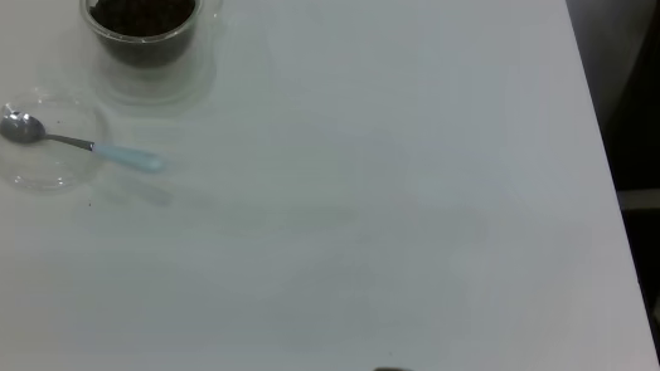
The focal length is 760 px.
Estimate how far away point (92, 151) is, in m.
0.564
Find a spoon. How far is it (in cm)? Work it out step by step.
Position in the image: (20, 127)
Edges: (0, 123), (160, 159)
Apparent span = sqrt((160 - 0)^2 + (159 - 123)^2) = 164 px
Physical span ≈ 12.3 cm
Distance from the camera = focal length * physical span / apparent span = 760 * 12.3 / 164 = 57.0 cm
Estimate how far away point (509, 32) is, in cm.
64.2
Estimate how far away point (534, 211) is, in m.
0.548
